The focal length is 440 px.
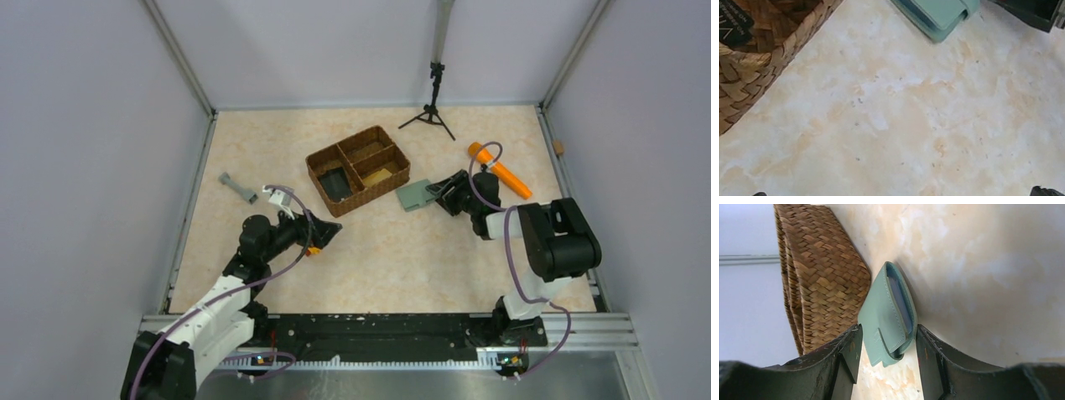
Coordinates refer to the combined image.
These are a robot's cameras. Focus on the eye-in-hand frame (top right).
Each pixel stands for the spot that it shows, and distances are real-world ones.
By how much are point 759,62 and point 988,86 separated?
25.9 cm

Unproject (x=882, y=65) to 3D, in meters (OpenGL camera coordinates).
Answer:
(-0.008, 0.024, -0.344)

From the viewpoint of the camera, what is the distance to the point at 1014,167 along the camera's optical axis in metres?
0.378

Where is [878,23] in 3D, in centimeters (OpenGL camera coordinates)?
(-1.0, 6.0, -36.3)

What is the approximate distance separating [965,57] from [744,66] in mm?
254

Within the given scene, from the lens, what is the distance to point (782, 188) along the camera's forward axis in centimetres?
25.6

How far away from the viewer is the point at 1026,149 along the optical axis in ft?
1.308

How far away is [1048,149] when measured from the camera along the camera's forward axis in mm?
418

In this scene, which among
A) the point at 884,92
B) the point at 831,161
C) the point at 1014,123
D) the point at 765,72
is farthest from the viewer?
the point at 1014,123

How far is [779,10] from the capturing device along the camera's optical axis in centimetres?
31.1

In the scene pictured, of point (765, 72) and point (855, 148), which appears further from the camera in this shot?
point (855, 148)

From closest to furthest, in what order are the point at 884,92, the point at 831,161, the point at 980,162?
1. the point at 831,161
2. the point at 884,92
3. the point at 980,162

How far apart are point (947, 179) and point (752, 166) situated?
0.148m

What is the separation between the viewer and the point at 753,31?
0.291 metres

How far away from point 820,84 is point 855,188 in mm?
75

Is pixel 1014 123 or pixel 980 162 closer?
pixel 980 162

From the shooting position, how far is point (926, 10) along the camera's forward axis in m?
0.378

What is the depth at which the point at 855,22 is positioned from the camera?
1.146 feet

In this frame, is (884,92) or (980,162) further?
(980,162)

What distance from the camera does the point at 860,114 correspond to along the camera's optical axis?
312 mm

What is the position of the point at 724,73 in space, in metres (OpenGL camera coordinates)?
(-0.074, 0.010, -0.198)

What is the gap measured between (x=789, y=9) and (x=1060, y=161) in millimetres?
288

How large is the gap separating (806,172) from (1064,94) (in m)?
0.321
